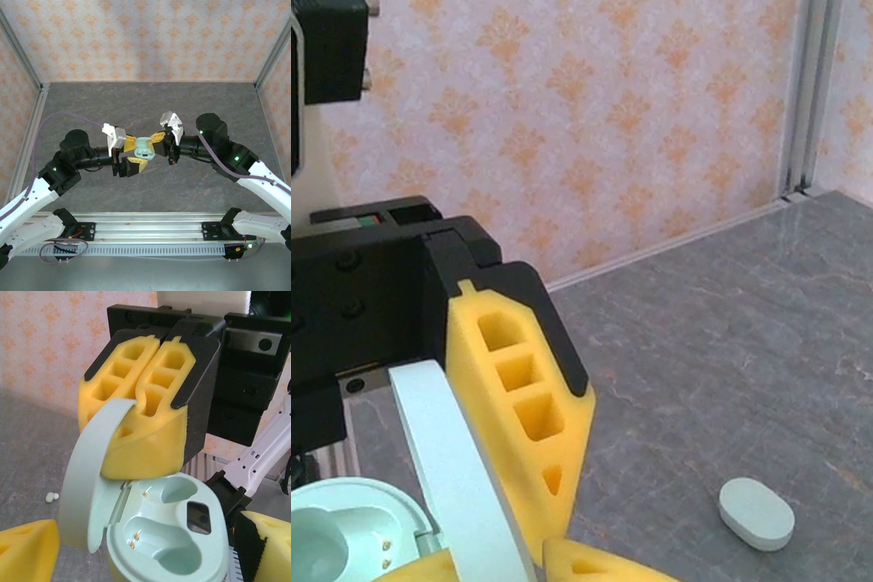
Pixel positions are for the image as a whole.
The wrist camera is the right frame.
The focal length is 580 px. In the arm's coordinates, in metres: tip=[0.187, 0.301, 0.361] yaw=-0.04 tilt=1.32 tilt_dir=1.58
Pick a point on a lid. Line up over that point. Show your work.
Lid: pixel (468, 488)
Where the gripper would land: (535, 566)
Offset right in the picture: about -0.005 m
Offset up in the picture: about -0.002 m
Picture right, in the arm's axes = (cos(yaw), sin(yaw)) = (cos(-0.04), sin(-0.04)) = (0.999, -0.040)
Picture up, in the arm's axes = (-sin(yaw), cos(yaw)) = (0.040, 0.999)
Move = offset right * picture right + offset up * picture up = -0.005 * (0.999, -0.040) + (-0.002) * (0.040, 0.999) = (-0.005, -0.002) m
Goal = tip + move = (0.187, 0.301) + (-0.005, -0.002) = (0.182, 0.299) m
Length of the move = sqrt((-0.005)^2 + (-0.002)^2) = 0.005 m
Lined up to begin with (within 0.02 m)? 0.005 < 0.02, so yes
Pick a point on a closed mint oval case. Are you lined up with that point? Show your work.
Closed mint oval case: pixel (757, 514)
Where the gripper would land: (535, 566)
Offset right in the picture: about 0.119 m
Offset up in the picture: about 0.204 m
Picture right, in the arm's axes = (cos(yaw), sin(yaw)) = (cos(-0.04), sin(-0.04)) = (0.999, -0.040)
Picture up, in the arm's axes = (-sin(yaw), cos(yaw)) = (0.040, 0.999)
Move = offset right * picture right + offset up * picture up = 0.119 * (0.999, -0.040) + 0.204 * (0.040, 0.999) = (0.127, 0.199) m
Goal = tip + move = (0.187, 0.301) + (0.127, 0.199) = (0.314, 0.500) m
Length of the move = sqrt(0.127^2 + 0.199^2) = 0.236 m
Lined up (within 0.02 m)? 0.236 >= 0.02, so no
